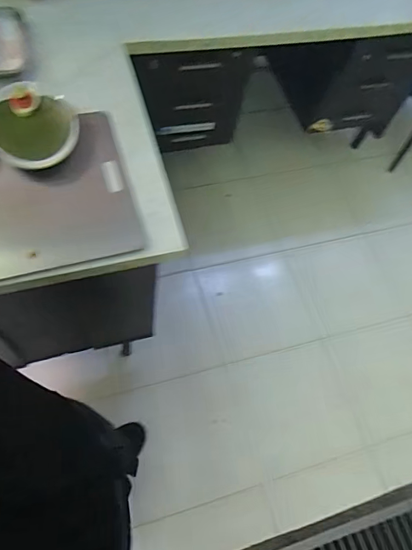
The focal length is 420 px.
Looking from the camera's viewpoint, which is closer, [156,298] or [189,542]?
[189,542]

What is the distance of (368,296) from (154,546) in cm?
119.3

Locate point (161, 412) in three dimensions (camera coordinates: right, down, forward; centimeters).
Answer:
(-15.1, 46.8, 142.7)

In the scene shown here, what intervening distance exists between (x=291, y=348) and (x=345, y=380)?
0.219 meters

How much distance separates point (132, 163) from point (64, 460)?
662 mm

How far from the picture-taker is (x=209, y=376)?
1473 mm

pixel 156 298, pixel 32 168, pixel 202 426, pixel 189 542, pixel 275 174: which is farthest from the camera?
pixel 275 174

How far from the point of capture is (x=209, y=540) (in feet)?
4.227

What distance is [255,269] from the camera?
174.0 cm

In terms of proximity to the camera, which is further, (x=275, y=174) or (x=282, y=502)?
(x=275, y=174)

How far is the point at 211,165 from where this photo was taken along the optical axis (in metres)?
1.830

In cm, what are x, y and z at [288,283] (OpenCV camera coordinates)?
(33.6, 3.5, 172.5)

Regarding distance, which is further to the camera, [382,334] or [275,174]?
[275,174]

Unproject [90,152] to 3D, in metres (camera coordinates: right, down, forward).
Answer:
(-0.279, -0.295, 0.990)

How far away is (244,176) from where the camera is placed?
196.3 centimetres

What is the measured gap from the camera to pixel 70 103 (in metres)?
0.982

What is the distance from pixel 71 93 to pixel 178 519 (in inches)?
49.56

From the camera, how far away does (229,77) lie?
139.3 centimetres

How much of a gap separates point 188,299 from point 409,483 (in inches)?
38.58

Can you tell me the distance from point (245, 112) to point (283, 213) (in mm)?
525

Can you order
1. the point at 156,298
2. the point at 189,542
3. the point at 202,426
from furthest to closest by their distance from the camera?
1. the point at 156,298
2. the point at 202,426
3. the point at 189,542

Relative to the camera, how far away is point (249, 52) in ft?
4.325

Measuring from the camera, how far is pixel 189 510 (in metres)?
1.323
